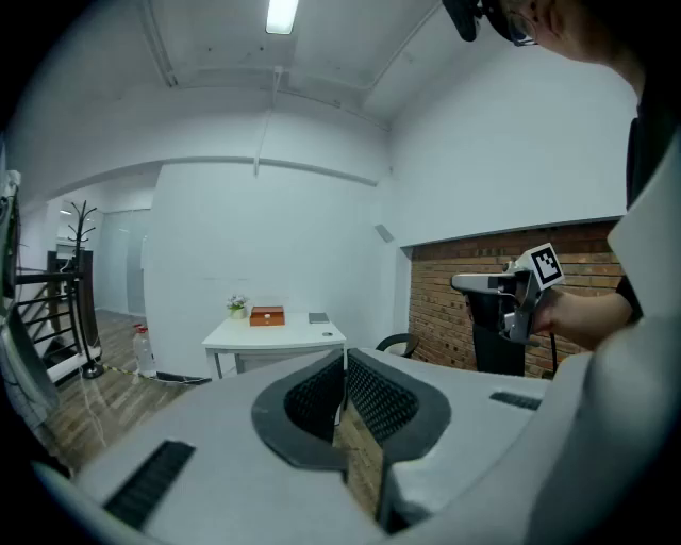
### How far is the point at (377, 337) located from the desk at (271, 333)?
The distance is about 1.21m.

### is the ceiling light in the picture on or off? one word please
on

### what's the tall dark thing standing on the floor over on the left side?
it's a coat rack with branching hooks at the top.

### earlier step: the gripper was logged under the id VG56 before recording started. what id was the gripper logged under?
it was VG56

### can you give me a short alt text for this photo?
a wide fisheye view from a gripper in a white-walled room, with a white table against the wall and a person holding another gripper on the right.

